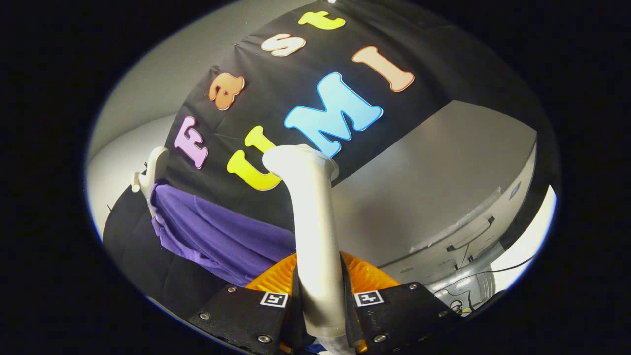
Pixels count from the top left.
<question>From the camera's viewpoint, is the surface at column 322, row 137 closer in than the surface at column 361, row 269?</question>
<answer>No</answer>
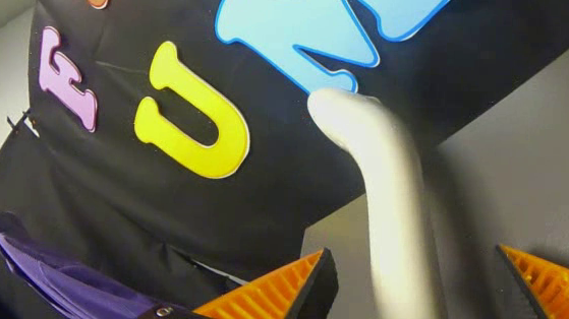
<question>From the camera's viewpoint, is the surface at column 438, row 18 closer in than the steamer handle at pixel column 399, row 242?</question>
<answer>No</answer>
